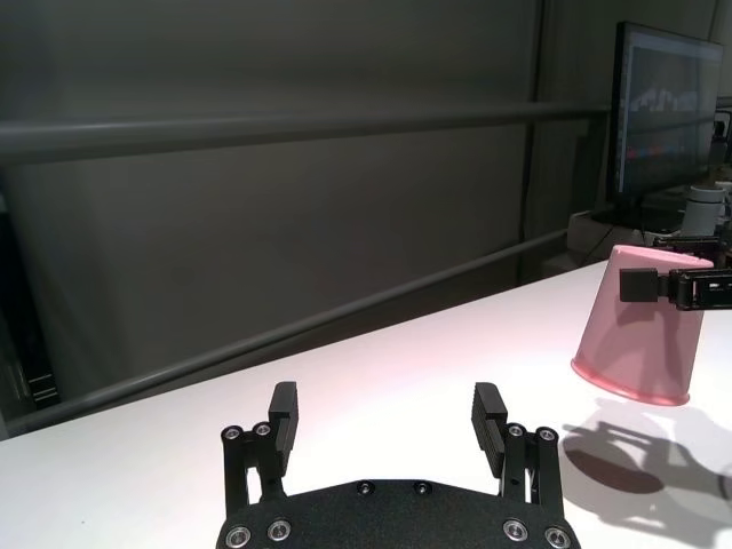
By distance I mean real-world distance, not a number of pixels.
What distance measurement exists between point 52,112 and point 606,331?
77.0 centimetres

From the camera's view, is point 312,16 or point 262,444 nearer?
point 262,444

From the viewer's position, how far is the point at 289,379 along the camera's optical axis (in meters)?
0.440

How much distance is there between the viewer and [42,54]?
633mm

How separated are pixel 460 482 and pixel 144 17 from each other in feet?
2.562

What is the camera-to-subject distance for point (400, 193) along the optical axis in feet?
3.684

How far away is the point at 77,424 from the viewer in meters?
0.382

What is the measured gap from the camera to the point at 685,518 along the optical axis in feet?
0.915

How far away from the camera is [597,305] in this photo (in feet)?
0.901

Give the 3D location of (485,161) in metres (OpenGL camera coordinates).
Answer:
(0.357, 0.324, -1.293)

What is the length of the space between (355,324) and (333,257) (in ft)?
0.593

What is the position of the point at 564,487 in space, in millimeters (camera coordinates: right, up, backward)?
(139, -147, -305)

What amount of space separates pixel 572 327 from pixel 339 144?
0.634 meters

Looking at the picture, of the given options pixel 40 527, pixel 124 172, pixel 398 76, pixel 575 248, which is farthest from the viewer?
pixel 575 248

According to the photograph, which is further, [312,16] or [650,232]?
[650,232]

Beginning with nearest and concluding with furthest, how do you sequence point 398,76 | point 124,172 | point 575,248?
point 124,172, point 398,76, point 575,248

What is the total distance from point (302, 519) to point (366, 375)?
345 millimetres

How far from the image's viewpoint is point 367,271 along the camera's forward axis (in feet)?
3.692

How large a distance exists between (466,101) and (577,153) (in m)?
0.393

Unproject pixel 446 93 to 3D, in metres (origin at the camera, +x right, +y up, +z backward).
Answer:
(0.216, 0.463, -1.143)

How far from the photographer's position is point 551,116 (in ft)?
3.598

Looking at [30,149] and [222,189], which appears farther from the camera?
[222,189]

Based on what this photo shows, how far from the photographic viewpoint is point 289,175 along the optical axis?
91.3 cm
